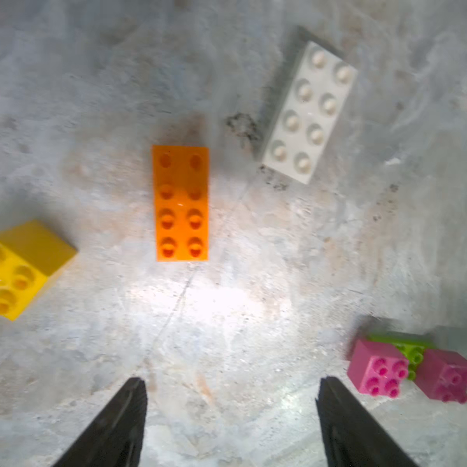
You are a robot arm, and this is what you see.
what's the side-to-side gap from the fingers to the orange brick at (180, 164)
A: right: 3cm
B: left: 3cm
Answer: B: left: 3cm
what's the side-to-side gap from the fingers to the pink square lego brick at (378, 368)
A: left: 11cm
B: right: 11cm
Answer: B: right: 11cm
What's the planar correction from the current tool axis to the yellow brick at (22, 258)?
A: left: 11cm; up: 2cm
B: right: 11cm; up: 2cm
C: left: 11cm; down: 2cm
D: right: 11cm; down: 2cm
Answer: A: left: 11cm; up: 2cm
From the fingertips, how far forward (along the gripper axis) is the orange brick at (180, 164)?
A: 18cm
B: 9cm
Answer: B: 9cm
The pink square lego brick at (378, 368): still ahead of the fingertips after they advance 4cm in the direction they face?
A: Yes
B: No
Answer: A: Yes
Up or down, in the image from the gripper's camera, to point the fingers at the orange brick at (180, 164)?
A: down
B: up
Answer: B: up
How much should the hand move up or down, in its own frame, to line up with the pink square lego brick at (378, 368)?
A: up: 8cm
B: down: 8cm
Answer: B: down: 8cm
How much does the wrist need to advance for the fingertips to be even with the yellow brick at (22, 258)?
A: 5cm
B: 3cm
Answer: A: 5cm
